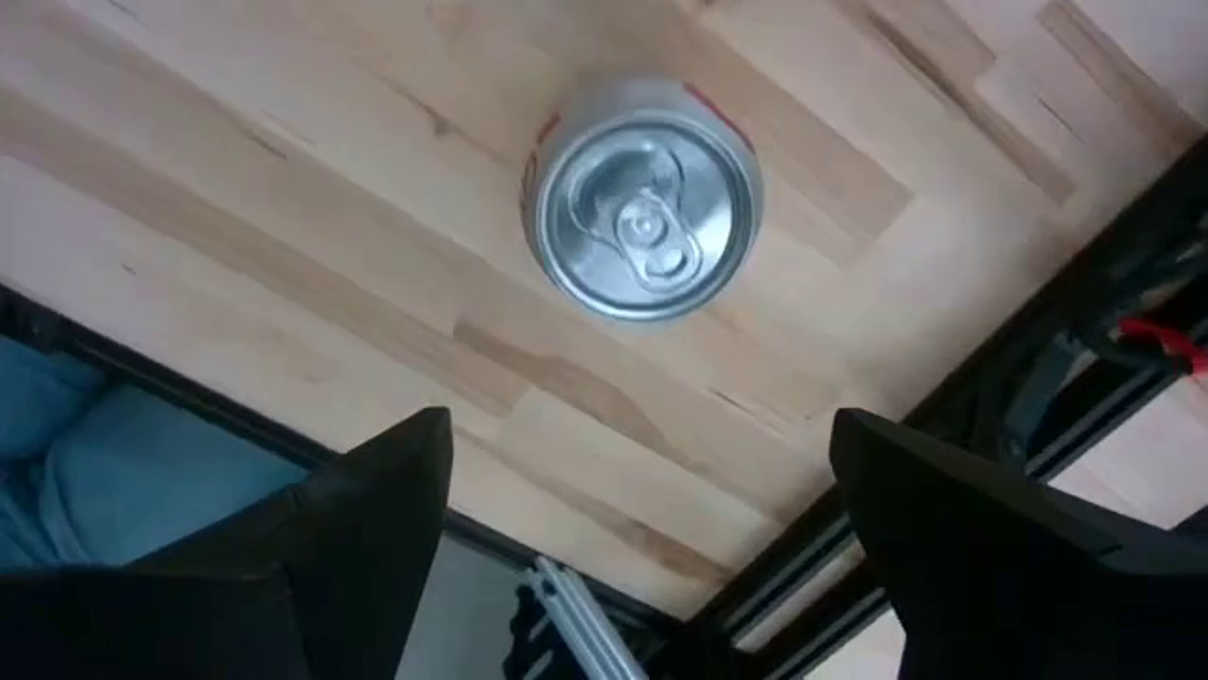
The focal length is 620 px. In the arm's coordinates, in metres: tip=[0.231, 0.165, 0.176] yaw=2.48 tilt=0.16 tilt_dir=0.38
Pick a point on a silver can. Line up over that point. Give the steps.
Silver can: at (642, 199)
Going straight down, the gripper lands at: (658, 299)
Offset right in the image ~ -0.005 m
Offset up in the image ~ 0.026 m
Image right, in the arm's axes = (cos(yaw), sin(yaw)) = (cos(2.48), sin(2.48)) = (-0.789, 0.614)
Image up, in the arm's axes = (-sin(yaw), cos(yaw)) = (-0.614, -0.789)
Move = offset right * image right + offset up * image up = -0.005 * (-0.789, 0.614) + 0.026 * (-0.614, -0.789) = (-0.012, -0.024) m
New position = tip + move = (0.231, 0.165) + (-0.012, -0.024) = (0.219, 0.141) m
Distance to move = sqrt((-0.012)**2 + (-0.024)**2) = 0.027 m
Lined up to begin with (within 0.02 m)? 0.027 >= 0.02, so no
